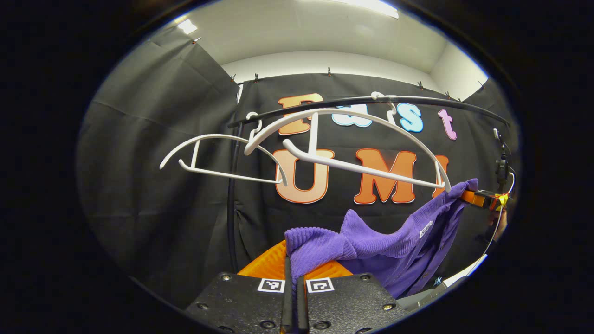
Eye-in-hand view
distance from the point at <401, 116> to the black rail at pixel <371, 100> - 74.4 centimetres.
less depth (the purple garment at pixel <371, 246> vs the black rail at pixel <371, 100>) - The purple garment.
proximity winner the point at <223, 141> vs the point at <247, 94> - The point at <223, 141>.
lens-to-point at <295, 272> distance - 8.3 centimetres.
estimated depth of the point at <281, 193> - 77.8 centimetres.
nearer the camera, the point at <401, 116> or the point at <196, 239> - The point at <196, 239>.
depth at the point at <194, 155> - 21.3 centimetres.
